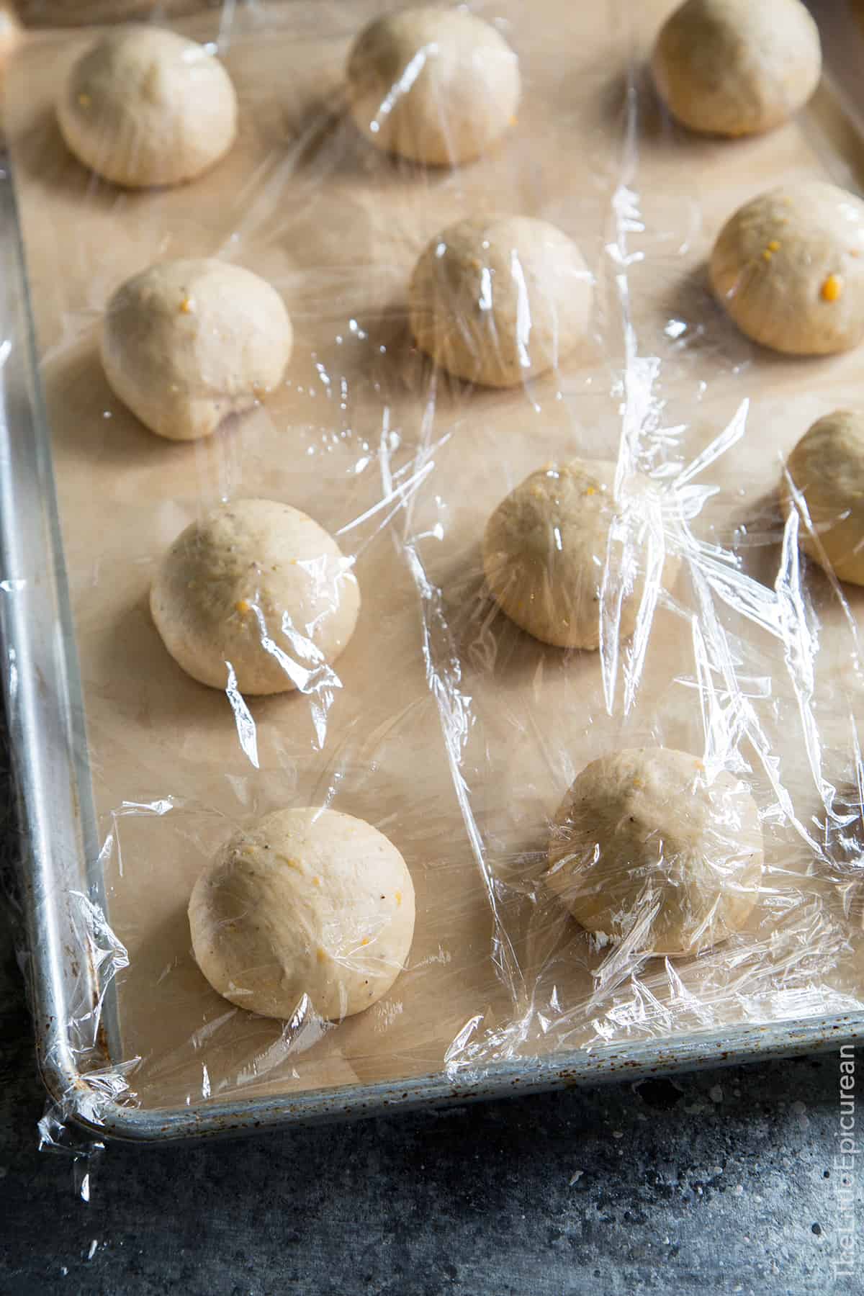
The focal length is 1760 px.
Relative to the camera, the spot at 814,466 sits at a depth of 56.2 centimetres.
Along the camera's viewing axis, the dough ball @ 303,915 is 49.4 centimetres out.
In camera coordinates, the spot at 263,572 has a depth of 54.6 centimetres.
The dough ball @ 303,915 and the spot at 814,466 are 21.8 centimetres apart.
